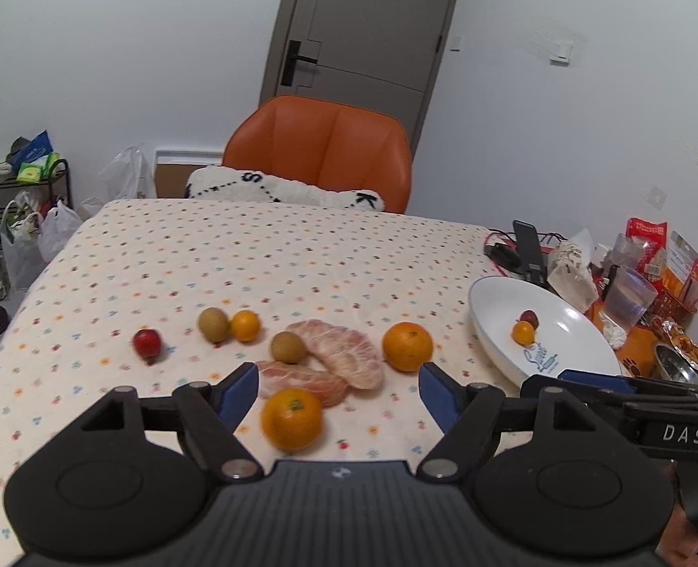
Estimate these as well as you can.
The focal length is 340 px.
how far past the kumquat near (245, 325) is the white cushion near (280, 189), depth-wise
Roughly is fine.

About 20 inches further away.

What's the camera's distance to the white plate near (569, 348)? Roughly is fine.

Depth: 14 inches.

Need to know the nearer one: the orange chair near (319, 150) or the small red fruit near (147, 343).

Looks like the small red fruit.

